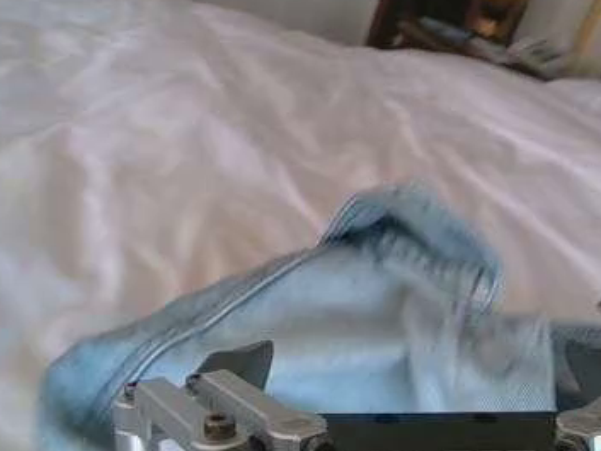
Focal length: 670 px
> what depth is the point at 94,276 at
roughly 51.9 cm
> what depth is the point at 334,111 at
roughly 108.8 cm
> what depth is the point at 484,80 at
roughly 147.4 cm
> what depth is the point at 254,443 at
roughly 14.6 cm
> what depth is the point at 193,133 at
roughly 79.2 cm
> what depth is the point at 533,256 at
roughly 78.6 cm
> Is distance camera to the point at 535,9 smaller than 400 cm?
yes
